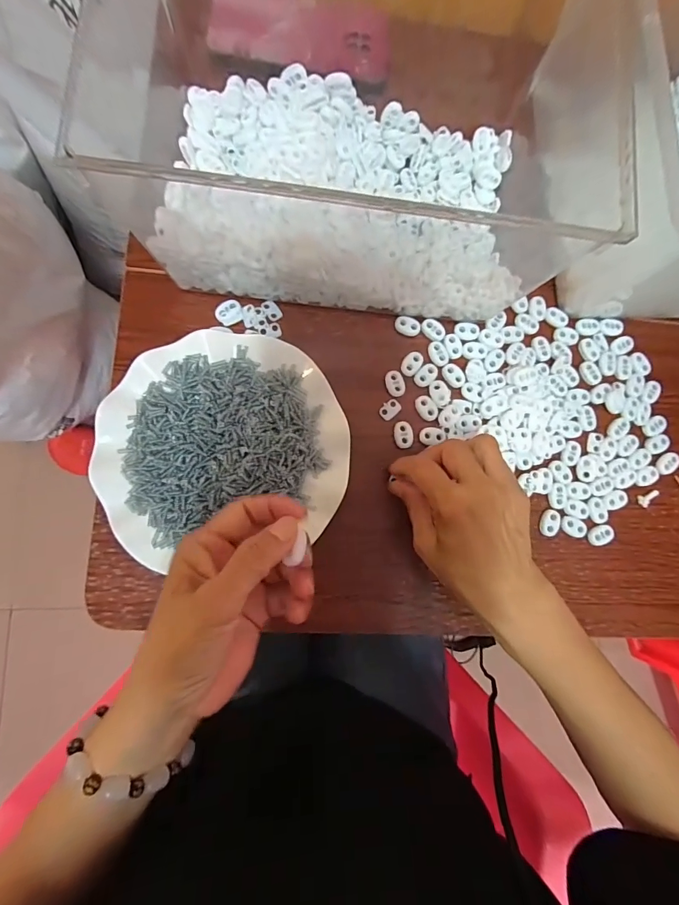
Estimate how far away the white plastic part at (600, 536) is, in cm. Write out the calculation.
Edge pixels: (586, 535), (614, 535)
Actual size ≈ 2.4 cm
Size in pixels = 614 - 586 = 28 px
Focal length ≈ 400 px
Distance = focal length * actual size / size in pixels = 400 * 2.4 / 28 = 34.3 cm
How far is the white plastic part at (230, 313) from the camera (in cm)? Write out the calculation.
Edge pixels: (214, 313), (243, 313)
Actual size ≈ 2.4 cm
Size in pixels = 243 - 214 = 29 px
Distance = focal length * actual size / size in pixels = 400 * 2.4 / 29 = 33.1 cm
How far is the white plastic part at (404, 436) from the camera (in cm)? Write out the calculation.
Edge pixels: (403, 421), (403, 449)
Actual size ≈ 2.4 cm
Size in pixels = 449 - 421 = 28 px
Distance = focal length * actual size / size in pixels = 400 * 2.4 / 28 = 34.3 cm
